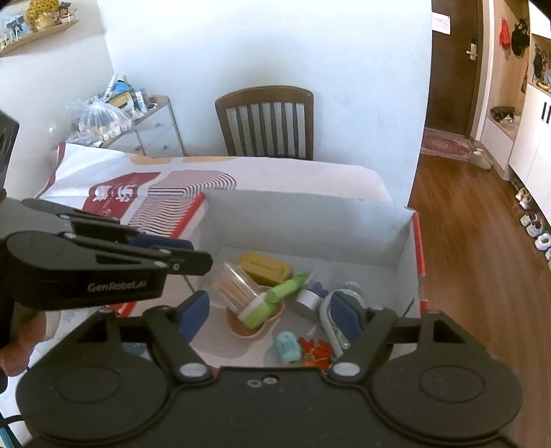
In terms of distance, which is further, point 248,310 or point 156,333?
point 248,310

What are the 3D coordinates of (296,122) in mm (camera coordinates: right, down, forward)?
(100, -478, 1150)

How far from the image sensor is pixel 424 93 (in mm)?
902

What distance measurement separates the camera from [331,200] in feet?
0.989

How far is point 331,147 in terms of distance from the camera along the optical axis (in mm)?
1220

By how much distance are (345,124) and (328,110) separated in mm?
100

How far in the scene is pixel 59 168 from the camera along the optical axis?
76.8cm

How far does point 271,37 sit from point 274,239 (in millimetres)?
986

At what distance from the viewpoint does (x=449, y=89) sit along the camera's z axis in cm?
193.8

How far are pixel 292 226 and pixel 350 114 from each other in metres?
0.950

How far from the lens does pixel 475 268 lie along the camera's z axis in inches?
44.63

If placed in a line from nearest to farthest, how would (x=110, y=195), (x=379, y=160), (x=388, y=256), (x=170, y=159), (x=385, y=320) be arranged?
(x=385, y=320)
(x=388, y=256)
(x=110, y=195)
(x=170, y=159)
(x=379, y=160)

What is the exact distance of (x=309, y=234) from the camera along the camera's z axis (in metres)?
0.343

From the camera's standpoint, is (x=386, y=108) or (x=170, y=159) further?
(x=386, y=108)

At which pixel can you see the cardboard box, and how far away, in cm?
[311, 220], 32.8 cm

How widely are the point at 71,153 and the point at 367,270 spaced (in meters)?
1.078

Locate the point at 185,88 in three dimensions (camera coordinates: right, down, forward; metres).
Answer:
(-0.458, -0.704, 1.147)

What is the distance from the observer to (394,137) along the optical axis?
1095mm
